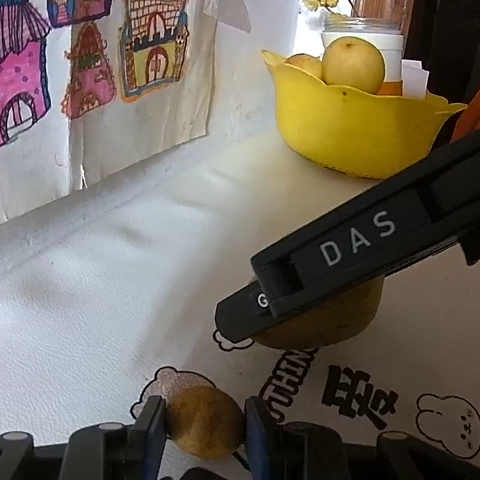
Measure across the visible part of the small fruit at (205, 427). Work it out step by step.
True size ≈ 2.5 cm
Edges: (205, 386), (205, 458)
Size in the image = 458 - 386 = 72 px
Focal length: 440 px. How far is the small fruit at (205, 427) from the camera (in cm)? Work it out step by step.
Depth = focal length × true size / size in the image = 440 × 2.5 / 72 = 15.3 cm
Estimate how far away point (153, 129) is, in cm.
31.2
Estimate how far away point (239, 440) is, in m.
0.148
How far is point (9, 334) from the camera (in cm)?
20.1
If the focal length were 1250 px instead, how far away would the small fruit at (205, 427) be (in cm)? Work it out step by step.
Depth = focal length × true size / size in the image = 1250 × 2.5 / 72 = 43.4 cm
